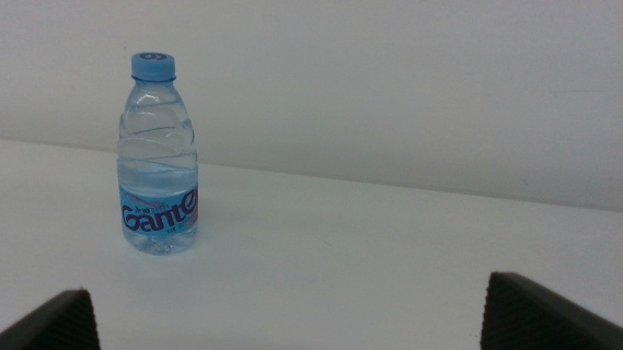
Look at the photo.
The forward distance from the fingertips along the gripper's pointing direction to the bottle near (159, 164) is 270 millimeters.
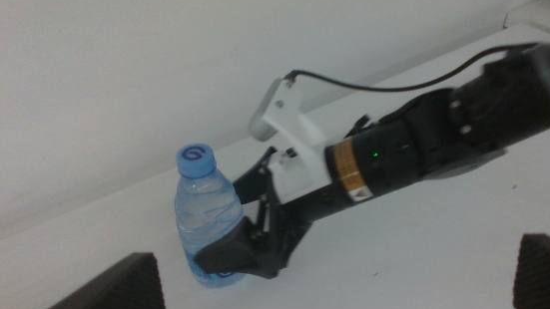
The forward distance from the fingertips along the gripper's pointing direction to the bottle near (205, 211) is 274 millimeters.
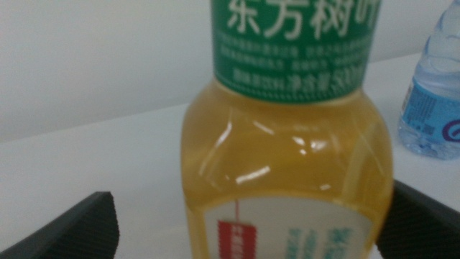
The forward distance from the fingertips along the gripper's pointing direction to the bottle near (287, 180) is 148 millimeters.
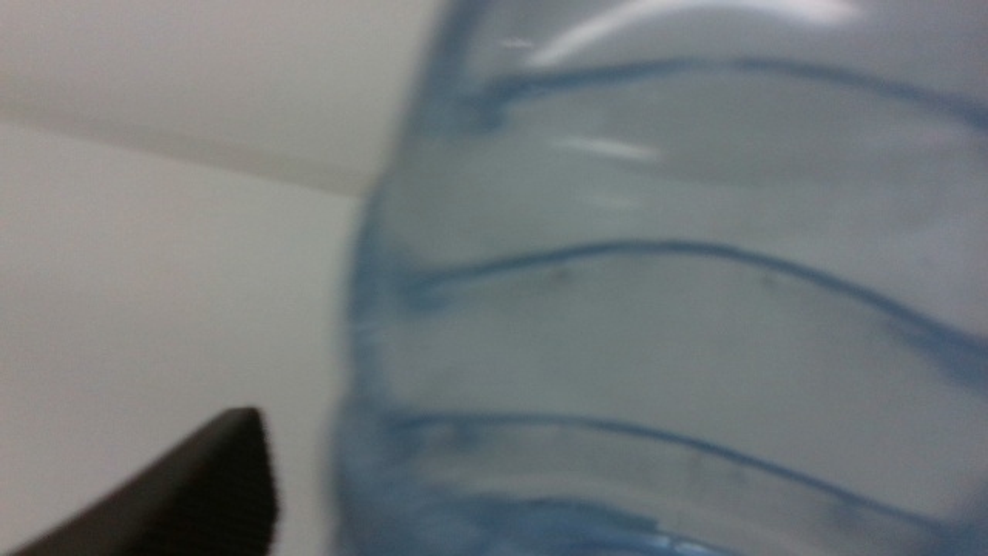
The forward distance from the fingertips along the gripper's pointing direction to the bottle near (664, 309) is 132 millimeters.
